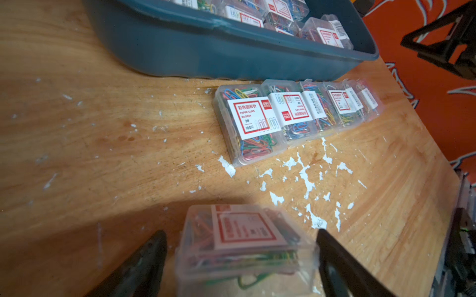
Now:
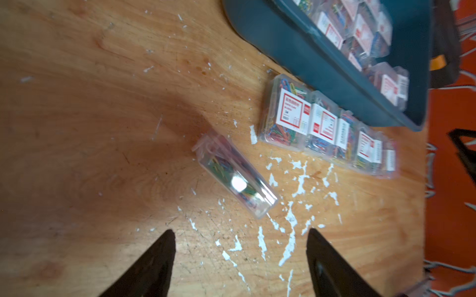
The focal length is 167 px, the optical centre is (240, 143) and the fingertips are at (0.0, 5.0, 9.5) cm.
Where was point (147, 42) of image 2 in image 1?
[33, 150]
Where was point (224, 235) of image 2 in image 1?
out of view
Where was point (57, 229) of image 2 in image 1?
out of view
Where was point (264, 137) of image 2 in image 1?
[239, 162]
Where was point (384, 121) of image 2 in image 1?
[343, 67]
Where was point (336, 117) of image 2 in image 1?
[299, 92]
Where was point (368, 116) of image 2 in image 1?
[327, 72]
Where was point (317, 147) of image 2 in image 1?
[299, 133]
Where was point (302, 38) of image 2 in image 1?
[216, 38]
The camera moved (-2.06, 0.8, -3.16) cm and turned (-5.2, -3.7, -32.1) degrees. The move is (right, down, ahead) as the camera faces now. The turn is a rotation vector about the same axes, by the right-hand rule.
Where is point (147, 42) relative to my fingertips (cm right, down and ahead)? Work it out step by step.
In image 1: (33, 150)
Lens distortion: small
Corrected for the turn = (33, 150) rotated by (5.2, 3.7, 32.1) degrees = (83, 32)
Shift in x = 83 - 147 = -64 px
Pixels from centre = 83 - 240 = -157 px
Depth = (focal length × move right - pixels from centre × move ahead) / shift = (167 × (-2.06) - (-157) × (-3.16)) / (-64) = (-344.02 - 496.12) / (-64) = -840.14 / (-64) = 13.1 cm
Right of the camera ≈ -7.4 cm
Down from the camera ≈ -7.5 cm
From the fingertips = (right, down, depth) - fingertips = (-7.4, -7.5, 13.1) - (0.0, 5.0, 9.5) = (-7.4, -12.5, 3.6) cm
If I closed now, would that point be between the fingertips? no
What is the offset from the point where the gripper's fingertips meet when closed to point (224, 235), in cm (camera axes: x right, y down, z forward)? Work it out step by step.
In image 1: out of view, so can't triangulate
Depth by eye ≈ 15.9 cm
Right of the camera ≈ -1.6 cm
Down from the camera ≈ 8.3 cm
From the fingertips = (right, down, depth) - fingertips = (-1.6, 8.3, 15.9) - (0.0, 5.0, 9.5) = (-1.6, 3.3, 6.4) cm
If I closed now, would that point be between the fingertips? no
